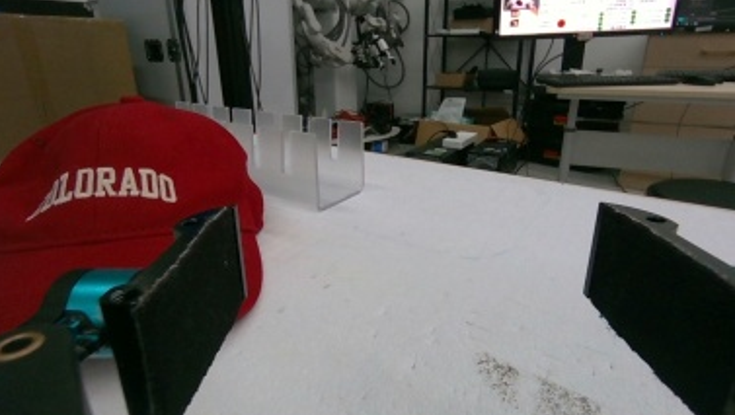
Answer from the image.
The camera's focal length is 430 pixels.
(1) Which of the rack located at (x=297, y=156) and pixel (x=258, y=320) is at the front, depth-wise? Tell me briefly.
Solution: It looks like pixel (x=258, y=320) is nearer.
(2) Which is the far one, pixel (x=379, y=125) or the red cap located at (x=104, y=211)? Tell me briefly.
Solution: It would be pixel (x=379, y=125).
(3) Looking at this photo, is pixel (x=385, y=73) or pixel (x=554, y=269) farther from where the picture was taken? Tell me briefly.
Solution: Pixel (x=385, y=73), I'd say.
(4) From the camera's point of view, is pixel (x=482, y=184) or pixel (x=305, y=137) farther away? Tell me briefly.
Solution: Pixel (x=482, y=184), it's more distant.
(5) From the camera, how far is pixel (x=285, y=240)? Tell me briefly.
Solution: Roughly 12.3 in.
(6) Not the pixel distance, the real one: how far is the red cap located at (x=104, y=211) from the rack located at (x=297, y=156)? Tell me briefly.
Solution: That's roughly 6.3 in.
